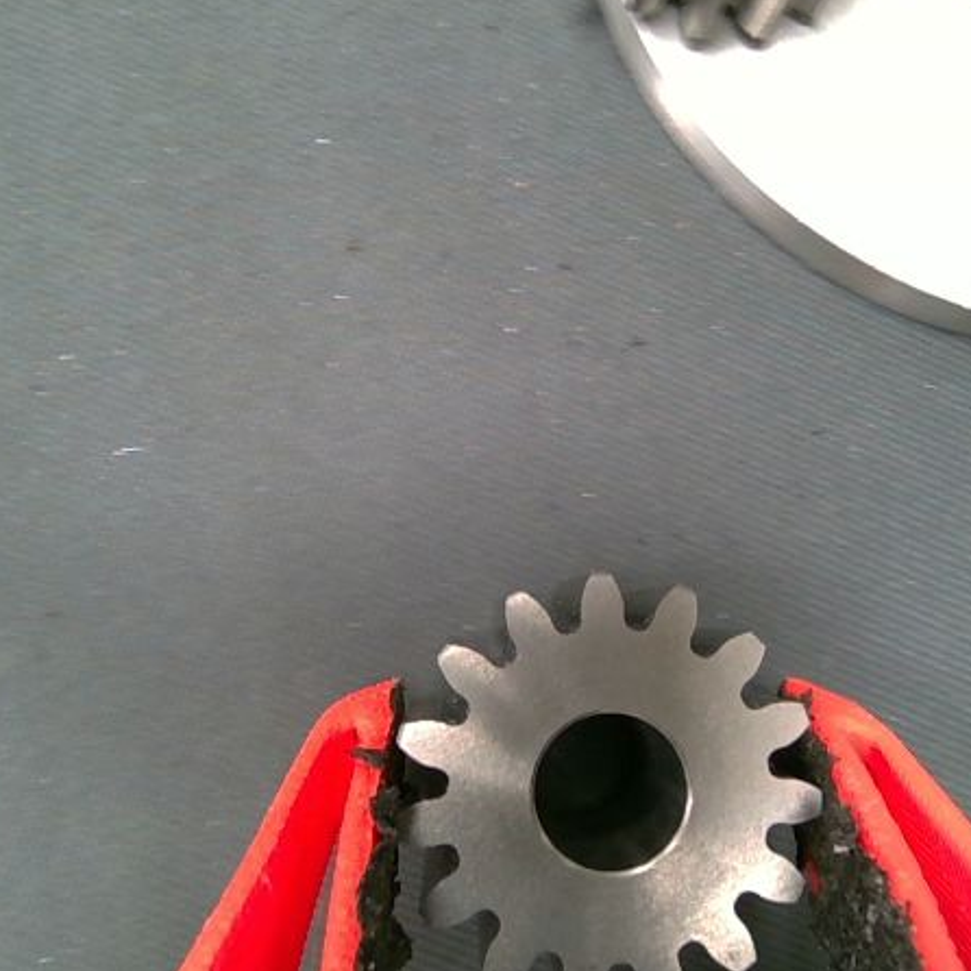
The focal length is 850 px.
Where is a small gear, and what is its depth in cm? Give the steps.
Location: (597, 861)
Edges: (415, 806), (808, 785)
Span in pixels = sqrt((808 - 415)^2 + (806 - 785)^2) = 394 px
Real span ≈ 3.8 cm
Distance = focal length * real span / span in pixels = 850 * 3.8 / 394 = 8.2 cm
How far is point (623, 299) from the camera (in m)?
0.115
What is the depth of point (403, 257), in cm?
11.3
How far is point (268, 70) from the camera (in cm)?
11.4
